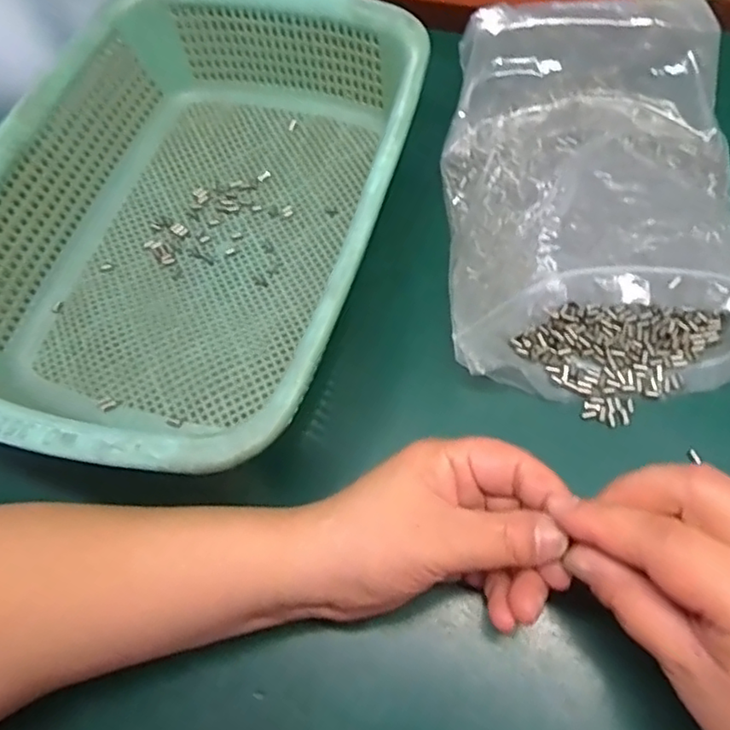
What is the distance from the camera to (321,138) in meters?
0.413

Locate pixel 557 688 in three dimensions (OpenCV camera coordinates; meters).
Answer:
(0.084, 0.138, 0.272)

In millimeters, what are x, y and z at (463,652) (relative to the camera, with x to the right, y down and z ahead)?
(46, 128, 287)

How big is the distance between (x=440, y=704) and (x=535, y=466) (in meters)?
0.113

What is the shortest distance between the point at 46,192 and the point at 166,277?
0.084 meters

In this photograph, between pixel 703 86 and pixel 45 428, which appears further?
pixel 703 86

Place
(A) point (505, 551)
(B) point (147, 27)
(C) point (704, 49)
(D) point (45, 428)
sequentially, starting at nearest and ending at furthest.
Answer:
(A) point (505, 551), (D) point (45, 428), (C) point (704, 49), (B) point (147, 27)

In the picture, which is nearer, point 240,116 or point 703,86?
point 703,86

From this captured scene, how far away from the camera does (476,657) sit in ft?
0.936

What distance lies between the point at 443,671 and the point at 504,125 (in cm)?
31.1

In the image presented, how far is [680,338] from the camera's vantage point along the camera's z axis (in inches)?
12.83

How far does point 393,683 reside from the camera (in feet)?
0.941

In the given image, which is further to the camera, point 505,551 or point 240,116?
point 240,116

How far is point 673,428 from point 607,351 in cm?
5.1

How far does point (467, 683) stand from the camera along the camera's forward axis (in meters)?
0.282

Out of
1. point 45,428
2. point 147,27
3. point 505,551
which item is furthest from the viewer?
point 147,27

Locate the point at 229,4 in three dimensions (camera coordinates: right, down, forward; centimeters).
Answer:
(-8.5, -23.1, 38.3)

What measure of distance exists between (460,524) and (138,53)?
363 millimetres

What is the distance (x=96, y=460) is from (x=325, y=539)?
99 mm

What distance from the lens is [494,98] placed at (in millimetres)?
382

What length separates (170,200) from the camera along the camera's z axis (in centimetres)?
41.5

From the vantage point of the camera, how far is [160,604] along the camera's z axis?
261 millimetres

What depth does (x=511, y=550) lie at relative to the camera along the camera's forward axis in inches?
9.50
